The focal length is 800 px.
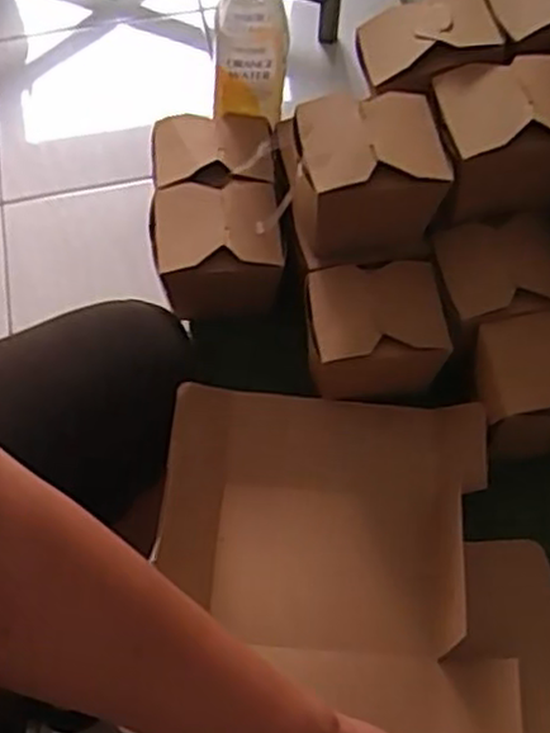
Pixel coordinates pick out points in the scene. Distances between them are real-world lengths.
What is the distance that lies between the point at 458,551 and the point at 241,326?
276mm

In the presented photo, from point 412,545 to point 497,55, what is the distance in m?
0.364

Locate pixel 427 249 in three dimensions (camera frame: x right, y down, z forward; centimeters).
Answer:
(11.8, -9.0, 63.1)

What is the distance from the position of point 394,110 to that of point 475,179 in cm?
7.6

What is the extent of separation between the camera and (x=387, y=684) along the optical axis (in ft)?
1.758

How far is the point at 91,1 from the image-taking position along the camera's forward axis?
1.776 m

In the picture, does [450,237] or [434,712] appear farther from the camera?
[450,237]

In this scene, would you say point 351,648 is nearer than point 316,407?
Yes

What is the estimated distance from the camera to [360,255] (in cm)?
63.6

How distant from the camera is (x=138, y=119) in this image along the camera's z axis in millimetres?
1952

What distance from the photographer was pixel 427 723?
51.9cm

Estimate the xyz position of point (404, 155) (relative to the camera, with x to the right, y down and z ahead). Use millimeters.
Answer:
(89, -144, 562)

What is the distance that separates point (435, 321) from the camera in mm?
583

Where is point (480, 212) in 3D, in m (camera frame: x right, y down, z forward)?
(0.157, -0.116, 0.623)

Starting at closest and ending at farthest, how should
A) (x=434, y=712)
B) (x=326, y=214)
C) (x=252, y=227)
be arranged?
(x=434, y=712)
(x=326, y=214)
(x=252, y=227)

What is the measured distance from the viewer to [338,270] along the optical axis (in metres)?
0.620

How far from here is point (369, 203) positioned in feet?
1.875

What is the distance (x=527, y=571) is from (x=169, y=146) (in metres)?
0.447

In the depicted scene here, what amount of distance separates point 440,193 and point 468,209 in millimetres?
50

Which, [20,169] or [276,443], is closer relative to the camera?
[276,443]

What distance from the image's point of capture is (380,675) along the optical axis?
0.541m

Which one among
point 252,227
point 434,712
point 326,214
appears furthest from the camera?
point 252,227

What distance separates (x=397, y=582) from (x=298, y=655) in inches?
3.57
